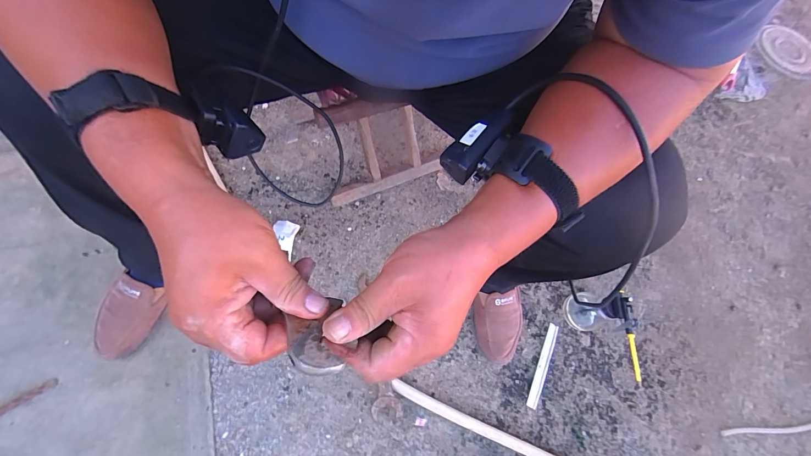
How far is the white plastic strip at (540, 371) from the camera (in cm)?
73.7
